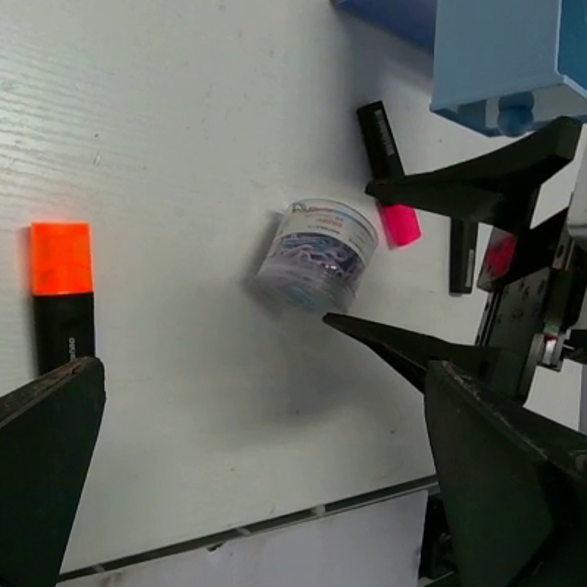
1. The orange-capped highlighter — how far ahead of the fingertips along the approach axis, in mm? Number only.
93
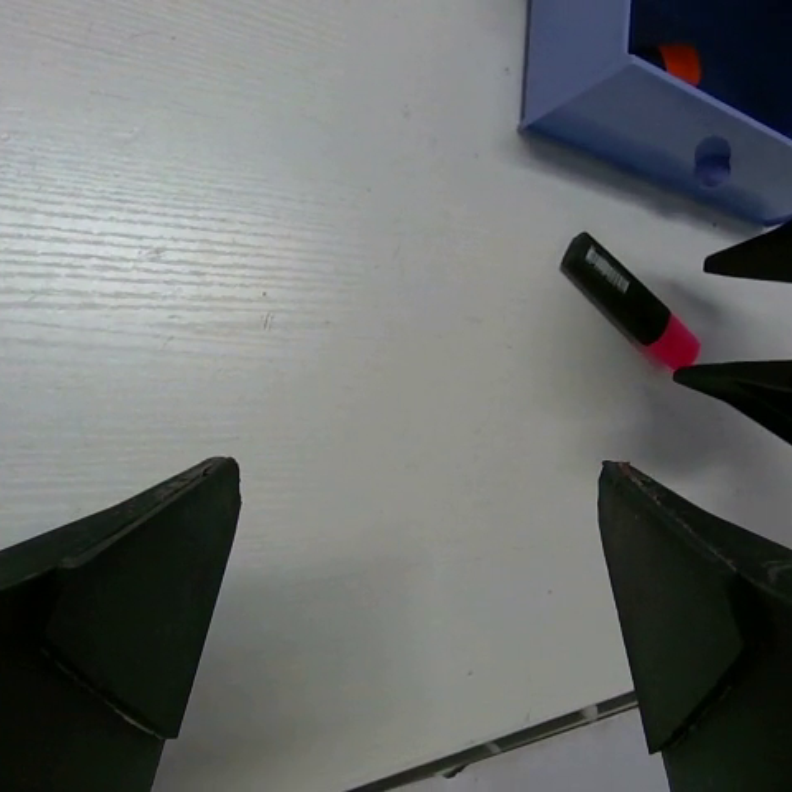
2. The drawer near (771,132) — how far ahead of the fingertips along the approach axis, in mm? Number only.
232
